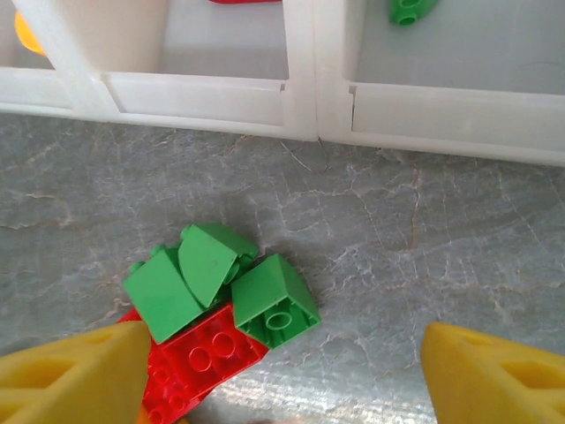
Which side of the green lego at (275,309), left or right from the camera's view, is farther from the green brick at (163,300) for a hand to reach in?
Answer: Right.
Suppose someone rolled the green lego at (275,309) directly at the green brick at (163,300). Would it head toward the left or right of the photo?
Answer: Left.
